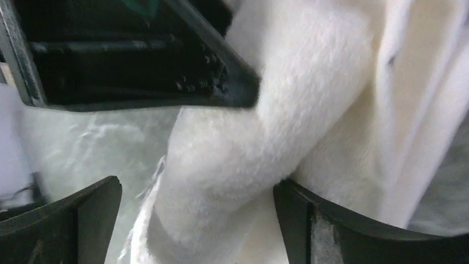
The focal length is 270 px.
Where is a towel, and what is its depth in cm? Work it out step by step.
Location: (358, 61)
Endpoints: (167, 149), (446, 149)
Span in the image = 446 − 167 = 279 px
Real span ≈ 11.4 cm
Distance = focal length × real span ÷ span in the image = 270 × 11.4 ÷ 279 = 11.0 cm
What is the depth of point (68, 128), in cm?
41.6
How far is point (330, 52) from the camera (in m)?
0.100
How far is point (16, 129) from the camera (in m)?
0.689
